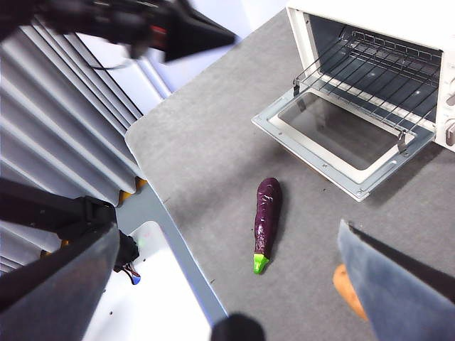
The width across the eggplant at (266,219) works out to 4 cm.
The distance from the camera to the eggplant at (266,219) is 53 cm.
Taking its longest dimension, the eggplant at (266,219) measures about 16 cm.
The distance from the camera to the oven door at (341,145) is 59 cm.
